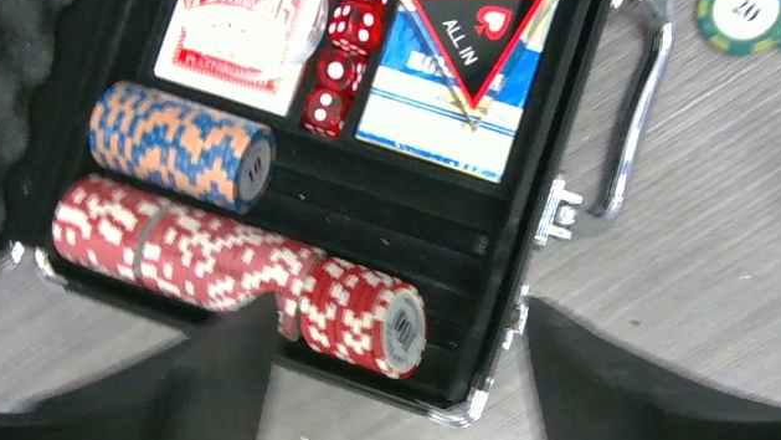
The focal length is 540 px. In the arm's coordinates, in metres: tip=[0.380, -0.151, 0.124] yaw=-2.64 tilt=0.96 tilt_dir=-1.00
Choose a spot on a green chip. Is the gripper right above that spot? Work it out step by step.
Green chip: pixel (744, 15)
Where the gripper would land: (420, 299)
Offset right in the image ≈ 0.147 m
Offset up in the image ≈ 0.129 m
Image right, in the arm's axes = (cos(yaw), sin(yaw)) = (cos(-2.64), sin(-2.64)) = (-0.877, -0.481)
Image up, in the arm's axes = (-sin(yaw), cos(yaw)) = (0.481, -0.877)
Move = offset right * image right + offset up * image up = 0.147 * (-0.877, -0.481) + 0.129 * (0.481, -0.877) = (-0.067, -0.184) m
New position = tip + move = (0.380, -0.151) + (-0.067, -0.184) = (0.313, -0.335) m
Length of the move = sqrt((-0.067)^2 + (-0.184)^2) = 0.196 m
Lined up (within 0.02 m)? 0.196 >= 0.02, so no
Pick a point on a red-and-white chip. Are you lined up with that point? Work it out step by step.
Red-and-white chip: pixel (108, 211)
Where the gripper would land: (420, 299)
Offset right in the image ≈ -0.127 m
Offset up in the image ≈ 0.035 m
Image right, in the arm's axes = (cos(yaw), sin(yaw)) = (cos(-2.64), sin(-2.64)) = (-0.877, -0.481)
Image up, in the arm's axes = (-sin(yaw), cos(yaw)) = (0.481, -0.877)
Move = offset right * image right + offset up * image up = -0.127 * (-0.877, -0.481) + 0.035 * (0.481, -0.877) = (0.128, 0.030) m
New position = tip + move = (0.380, -0.151) + (0.128, 0.030) = (0.508, -0.121) m
Length of the move = sqrt(0.128^2 + 0.030^2) = 0.131 m
Lined up (within 0.02 m)? 0.131 >= 0.02, so no
